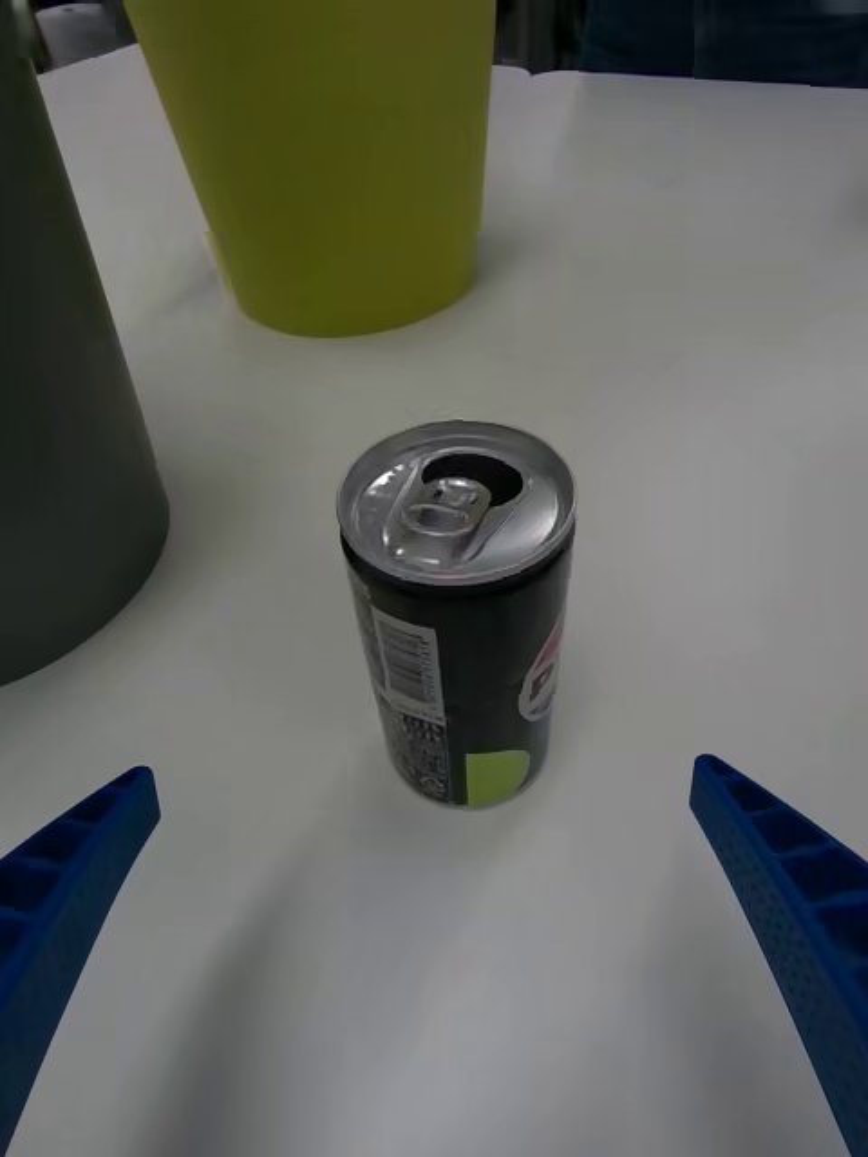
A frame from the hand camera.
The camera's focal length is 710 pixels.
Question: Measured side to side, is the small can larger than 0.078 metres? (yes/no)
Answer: No.

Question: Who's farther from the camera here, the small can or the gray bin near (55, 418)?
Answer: That's the gray bin.

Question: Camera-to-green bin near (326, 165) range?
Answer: 0.334 metres from the camera.

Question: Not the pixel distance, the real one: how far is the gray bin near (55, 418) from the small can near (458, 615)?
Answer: I'd say 0.157 metres.

